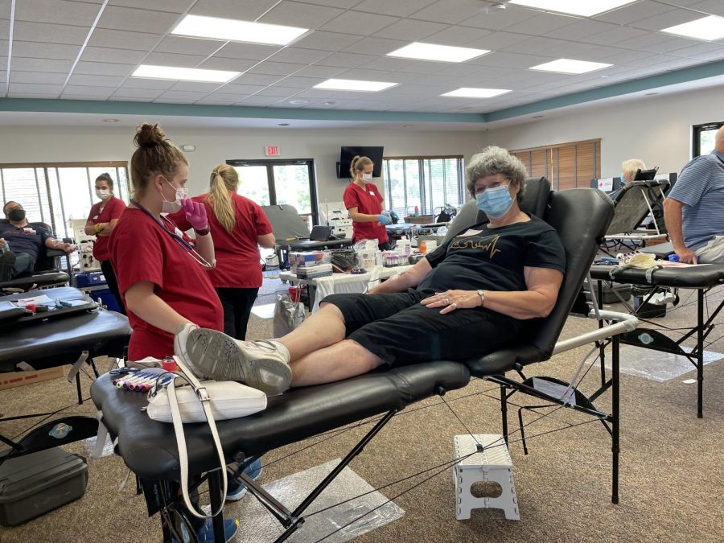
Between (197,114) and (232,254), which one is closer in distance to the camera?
(232,254)

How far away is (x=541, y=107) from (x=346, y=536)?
8951mm

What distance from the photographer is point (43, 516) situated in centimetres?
183

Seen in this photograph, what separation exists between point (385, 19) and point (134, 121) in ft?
15.0

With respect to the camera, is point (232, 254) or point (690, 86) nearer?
point (232, 254)

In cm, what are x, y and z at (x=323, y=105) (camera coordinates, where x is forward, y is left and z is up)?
(809, 60, 260)

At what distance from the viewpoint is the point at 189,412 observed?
0.97 metres

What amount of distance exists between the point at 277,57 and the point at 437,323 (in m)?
4.55

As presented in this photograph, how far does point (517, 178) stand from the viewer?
1.84m

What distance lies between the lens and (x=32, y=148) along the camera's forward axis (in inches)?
289

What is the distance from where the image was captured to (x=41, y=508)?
72.1 inches

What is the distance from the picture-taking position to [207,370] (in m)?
1.09

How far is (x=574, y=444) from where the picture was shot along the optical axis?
82.4 inches

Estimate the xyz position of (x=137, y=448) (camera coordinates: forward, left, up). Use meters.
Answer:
(0.92, 0.40, -0.32)

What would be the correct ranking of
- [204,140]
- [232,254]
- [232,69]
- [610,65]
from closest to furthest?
[232,254] < [232,69] < [610,65] < [204,140]

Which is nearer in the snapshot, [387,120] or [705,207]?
[705,207]

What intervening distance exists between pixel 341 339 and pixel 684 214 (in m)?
2.33

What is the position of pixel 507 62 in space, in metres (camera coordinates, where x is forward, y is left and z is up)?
(6.08, -1.71, 2.47)

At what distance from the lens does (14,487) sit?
1.78 metres

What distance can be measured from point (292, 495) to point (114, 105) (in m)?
6.45

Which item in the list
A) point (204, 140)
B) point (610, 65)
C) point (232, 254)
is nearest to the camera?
point (232, 254)

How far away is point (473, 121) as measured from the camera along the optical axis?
1009 cm

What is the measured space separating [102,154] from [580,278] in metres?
8.00
